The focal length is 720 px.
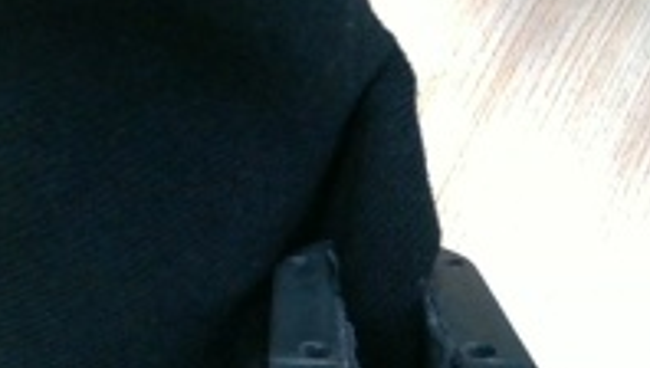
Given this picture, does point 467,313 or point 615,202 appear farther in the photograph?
point 615,202

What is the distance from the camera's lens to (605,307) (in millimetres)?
134

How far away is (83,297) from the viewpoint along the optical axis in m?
0.07

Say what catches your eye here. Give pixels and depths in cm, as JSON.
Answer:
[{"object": "black cloth", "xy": [44, 146], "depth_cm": 6.6}]

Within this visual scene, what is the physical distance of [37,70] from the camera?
0.209 feet

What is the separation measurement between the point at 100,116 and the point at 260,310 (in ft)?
0.10

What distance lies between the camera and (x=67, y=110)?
6.6cm

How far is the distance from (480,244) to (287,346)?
0.07 m

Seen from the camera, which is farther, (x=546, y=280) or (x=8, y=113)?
(x=546, y=280)

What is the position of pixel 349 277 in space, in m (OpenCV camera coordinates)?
(0.003, 0.012, 0.087)

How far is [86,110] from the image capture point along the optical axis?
0.221 ft

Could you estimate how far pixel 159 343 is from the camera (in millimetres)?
78

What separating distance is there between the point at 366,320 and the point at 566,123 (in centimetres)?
8.1

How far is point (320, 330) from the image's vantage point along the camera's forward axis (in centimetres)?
7.6

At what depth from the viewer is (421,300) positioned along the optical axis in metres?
0.09

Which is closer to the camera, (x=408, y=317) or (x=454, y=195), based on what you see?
(x=408, y=317)

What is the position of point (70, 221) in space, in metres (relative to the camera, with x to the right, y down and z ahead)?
(-0.025, 0.004, 0.069)
